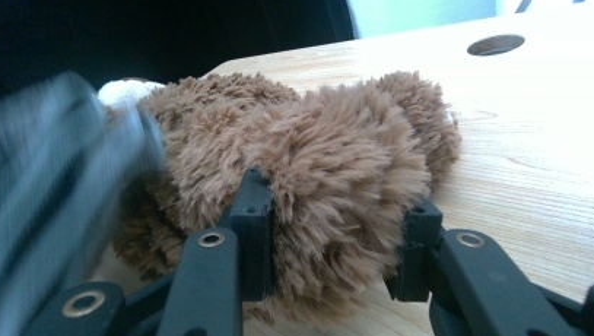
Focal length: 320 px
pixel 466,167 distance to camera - 8.2 in
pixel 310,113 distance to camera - 3.8 in
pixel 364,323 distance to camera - 6.0 in
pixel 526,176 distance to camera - 7.3 in
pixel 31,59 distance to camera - 39.5 in
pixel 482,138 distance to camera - 8.8 in
